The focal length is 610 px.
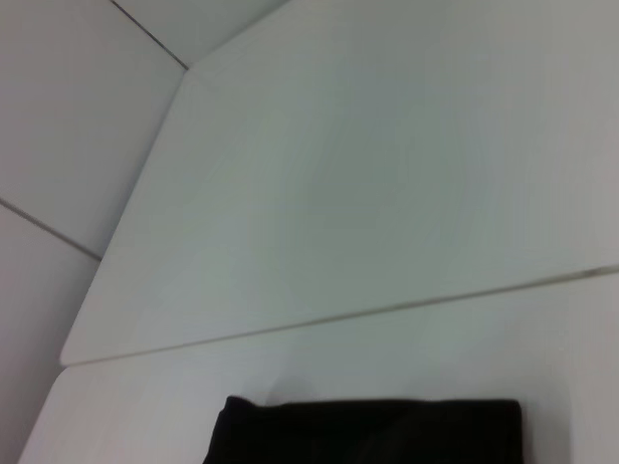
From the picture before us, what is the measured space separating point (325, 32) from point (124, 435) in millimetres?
542

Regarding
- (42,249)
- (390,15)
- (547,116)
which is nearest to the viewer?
(547,116)

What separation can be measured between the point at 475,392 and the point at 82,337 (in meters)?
0.579

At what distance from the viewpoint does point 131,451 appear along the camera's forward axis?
0.592 m

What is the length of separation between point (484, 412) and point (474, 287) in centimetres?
9.0

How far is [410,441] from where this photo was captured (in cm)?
38.3

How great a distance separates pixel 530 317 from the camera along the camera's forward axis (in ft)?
1.243

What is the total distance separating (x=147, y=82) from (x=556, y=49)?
28.38 inches

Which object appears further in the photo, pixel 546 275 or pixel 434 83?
pixel 434 83

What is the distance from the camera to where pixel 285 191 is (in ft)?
2.145

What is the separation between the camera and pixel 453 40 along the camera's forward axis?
1.959ft

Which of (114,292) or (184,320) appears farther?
(114,292)

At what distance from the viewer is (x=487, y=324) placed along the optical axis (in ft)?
1.301

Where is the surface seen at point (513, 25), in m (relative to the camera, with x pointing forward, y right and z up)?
(0.548, 0.183, 0.185)

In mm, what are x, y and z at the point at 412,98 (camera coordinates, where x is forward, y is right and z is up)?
(590, 100, 129)

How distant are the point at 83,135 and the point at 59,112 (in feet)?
0.150

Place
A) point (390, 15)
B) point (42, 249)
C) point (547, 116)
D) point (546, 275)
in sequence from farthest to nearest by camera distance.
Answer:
point (42, 249)
point (390, 15)
point (547, 116)
point (546, 275)

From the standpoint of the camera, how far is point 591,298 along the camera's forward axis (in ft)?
1.180

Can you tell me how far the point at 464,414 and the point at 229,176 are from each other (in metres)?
0.474

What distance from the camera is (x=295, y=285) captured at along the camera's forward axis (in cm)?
55.4

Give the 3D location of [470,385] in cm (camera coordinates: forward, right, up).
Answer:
(38.2, 10.1, -9.6)

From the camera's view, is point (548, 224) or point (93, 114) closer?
point (548, 224)

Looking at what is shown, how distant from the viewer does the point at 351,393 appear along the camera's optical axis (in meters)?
0.443
